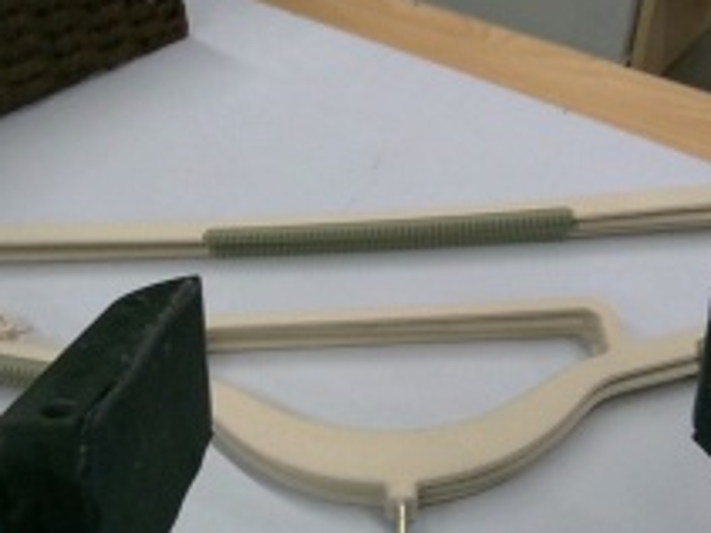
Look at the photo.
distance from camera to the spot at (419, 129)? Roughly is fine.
Around 37 centimetres.

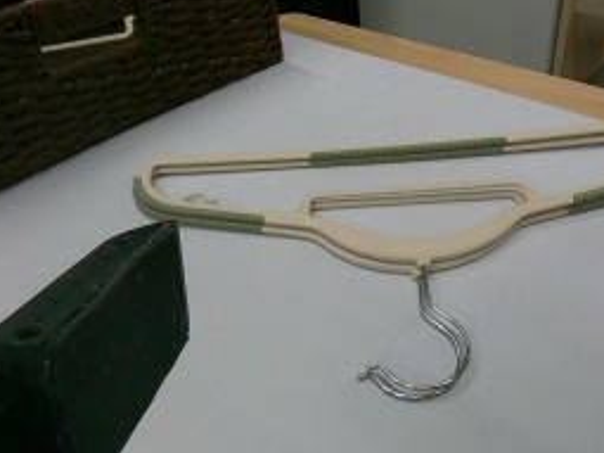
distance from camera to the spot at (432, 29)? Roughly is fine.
Around 163 centimetres.

